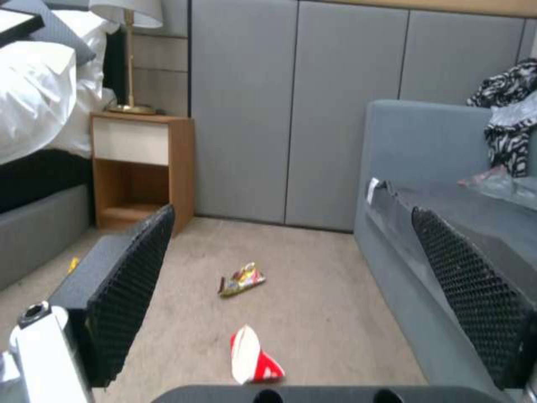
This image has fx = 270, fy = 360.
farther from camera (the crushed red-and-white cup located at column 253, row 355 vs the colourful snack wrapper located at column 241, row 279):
The colourful snack wrapper
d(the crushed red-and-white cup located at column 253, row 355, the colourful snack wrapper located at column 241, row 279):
38 centimeters
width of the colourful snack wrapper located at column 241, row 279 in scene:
7 centimeters
